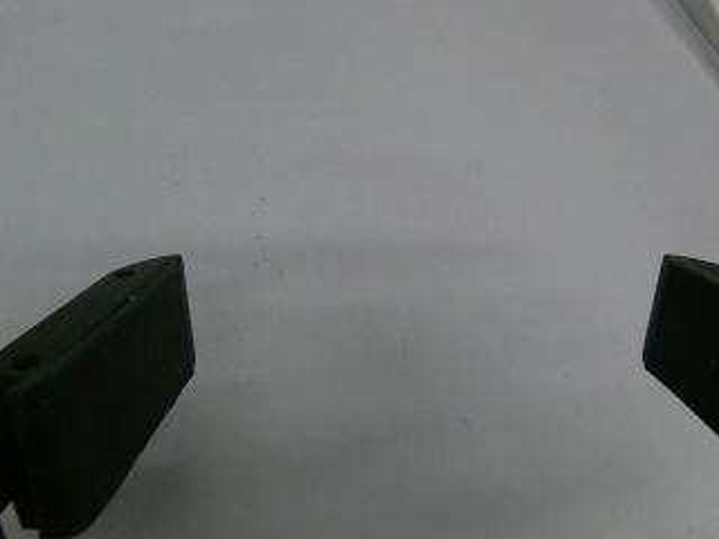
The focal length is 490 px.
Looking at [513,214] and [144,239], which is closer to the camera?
[144,239]

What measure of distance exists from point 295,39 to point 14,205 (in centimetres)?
10.8

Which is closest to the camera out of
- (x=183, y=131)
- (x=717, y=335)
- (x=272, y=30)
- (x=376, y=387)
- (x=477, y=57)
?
(x=717, y=335)

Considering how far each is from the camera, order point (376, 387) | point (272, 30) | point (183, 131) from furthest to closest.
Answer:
point (272, 30) > point (183, 131) > point (376, 387)

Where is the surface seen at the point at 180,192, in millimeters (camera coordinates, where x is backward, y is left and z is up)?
(-138, 49, 21)

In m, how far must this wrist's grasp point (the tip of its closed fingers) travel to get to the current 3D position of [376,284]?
0.028

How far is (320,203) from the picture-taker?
0.481 ft

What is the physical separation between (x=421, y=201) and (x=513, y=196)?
3.5 centimetres

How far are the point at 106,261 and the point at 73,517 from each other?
73 mm

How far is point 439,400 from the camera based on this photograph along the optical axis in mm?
124

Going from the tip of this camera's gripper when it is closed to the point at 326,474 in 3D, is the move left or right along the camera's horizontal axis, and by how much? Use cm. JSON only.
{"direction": "left", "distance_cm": 2.3}

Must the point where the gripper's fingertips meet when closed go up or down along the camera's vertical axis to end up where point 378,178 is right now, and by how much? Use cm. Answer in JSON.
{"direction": "up", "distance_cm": 3.1}

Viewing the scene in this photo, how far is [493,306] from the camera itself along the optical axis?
5.59 inches

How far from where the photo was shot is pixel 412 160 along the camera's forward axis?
0.163 metres

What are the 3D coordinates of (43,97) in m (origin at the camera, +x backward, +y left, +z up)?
(-0.143, 0.089, 0.049)

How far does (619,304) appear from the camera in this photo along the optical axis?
15.3 cm

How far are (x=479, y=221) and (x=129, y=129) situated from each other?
109 millimetres

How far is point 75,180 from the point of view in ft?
0.434

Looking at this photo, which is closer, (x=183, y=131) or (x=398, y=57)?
(x=183, y=131)

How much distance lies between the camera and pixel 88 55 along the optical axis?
0.506 feet

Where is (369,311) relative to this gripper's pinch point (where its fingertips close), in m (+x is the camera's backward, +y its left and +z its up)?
(-0.022, 0.013, -0.009)

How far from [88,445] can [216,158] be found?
3.84 inches

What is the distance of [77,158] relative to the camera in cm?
13.6

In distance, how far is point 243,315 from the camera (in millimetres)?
124

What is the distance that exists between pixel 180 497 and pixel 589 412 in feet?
0.346

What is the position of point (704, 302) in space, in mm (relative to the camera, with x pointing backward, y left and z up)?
(-79, -59, -6)

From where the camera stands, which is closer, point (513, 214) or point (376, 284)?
point (376, 284)
